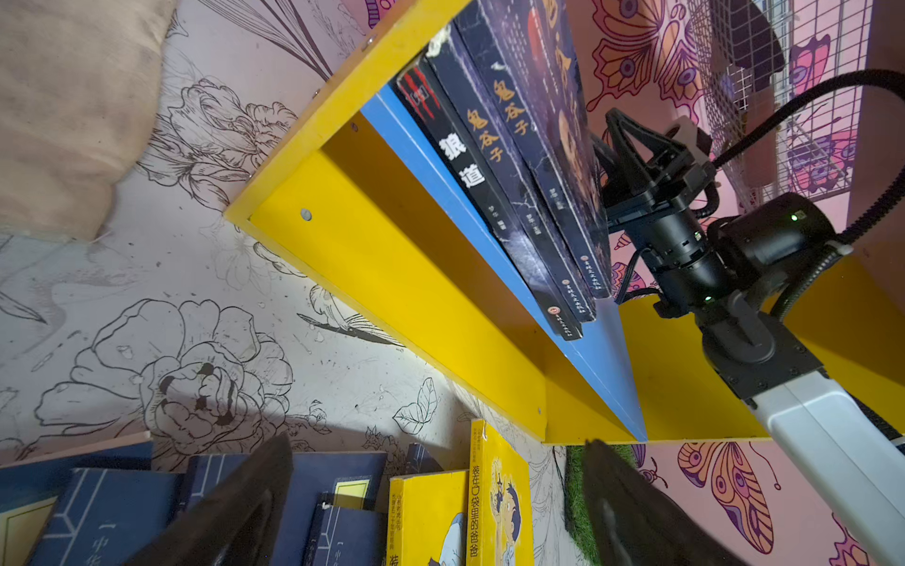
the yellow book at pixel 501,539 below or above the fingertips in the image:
Below.
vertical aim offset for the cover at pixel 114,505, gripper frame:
4 cm down.
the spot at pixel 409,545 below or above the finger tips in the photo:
Below.
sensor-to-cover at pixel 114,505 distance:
12 cm.
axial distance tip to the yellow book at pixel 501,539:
10 cm.
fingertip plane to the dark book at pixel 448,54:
9 cm.
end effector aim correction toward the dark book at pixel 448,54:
1 cm to the right / 11 cm up.
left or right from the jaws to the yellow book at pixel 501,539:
Right.
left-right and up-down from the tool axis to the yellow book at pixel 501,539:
6 cm to the right / 24 cm down.
